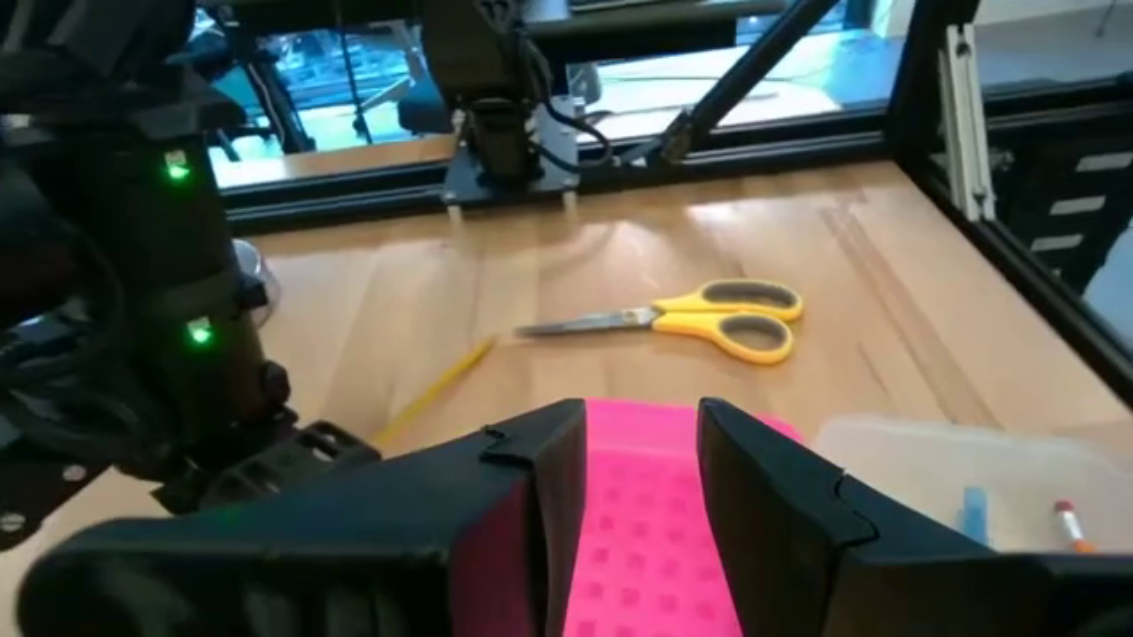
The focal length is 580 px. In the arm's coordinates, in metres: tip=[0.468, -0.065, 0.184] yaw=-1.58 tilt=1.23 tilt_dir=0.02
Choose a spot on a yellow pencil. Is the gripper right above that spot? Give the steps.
Yellow pencil: pixel (436, 384)
Where the gripper would land: below the picture
Gap right in the picture ≈ -0.116 m
Gap up in the picture ≈ 0.192 m
Picture right, in the arm's axes = (cos(yaw), sin(yaw)) = (cos(-1.58), sin(-1.58)) = (-0.009, -1.000)
Picture up, in the arm's axes = (-sin(yaw), cos(yaw)) = (1.000, -0.009)
Move = gap right × picture right + gap up × picture up = -0.116 × (-0.009, -1.000) + 0.192 × (1.000, -0.009) = (0.193, 0.114) m
New position = tip + move = (0.468, -0.065) + (0.193, 0.114) = (0.661, 0.049) m
Length of the move = √(0.193² + 0.114²) = 0.224 m
Lined up (within 0.02 m)? 0.224 ≥ 0.02, so no
